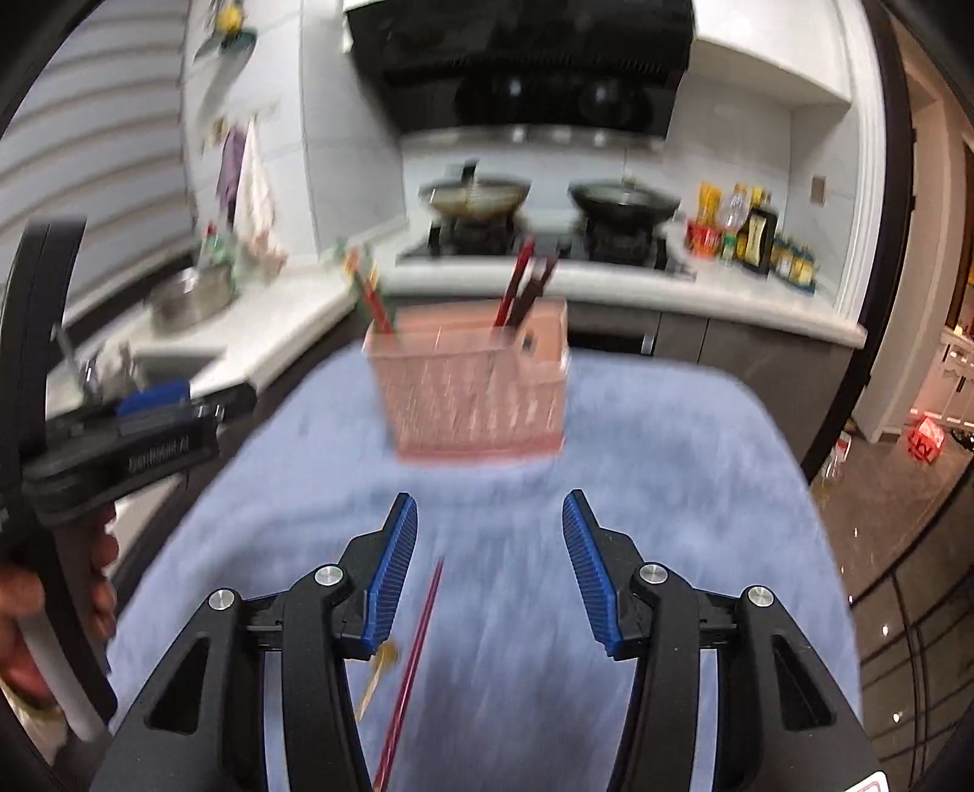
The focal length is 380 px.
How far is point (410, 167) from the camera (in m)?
1.166
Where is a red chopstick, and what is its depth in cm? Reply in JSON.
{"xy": [411, 675], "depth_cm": 22.0}
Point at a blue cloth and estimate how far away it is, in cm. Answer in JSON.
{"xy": [677, 457], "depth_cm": 37.8}
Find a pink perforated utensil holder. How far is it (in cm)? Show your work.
Position in the image: (464, 388)
Edges: (377, 384), (566, 377)
Size in the image = √((566 − 377)² + (384 − 377)²) = 189 px
Real size ≈ 17.9 cm
Distance = focal length × real size ÷ size in the image = 380 × 17.9 ÷ 189 = 36.0 cm
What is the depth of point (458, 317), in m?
0.373
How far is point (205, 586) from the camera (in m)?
0.256
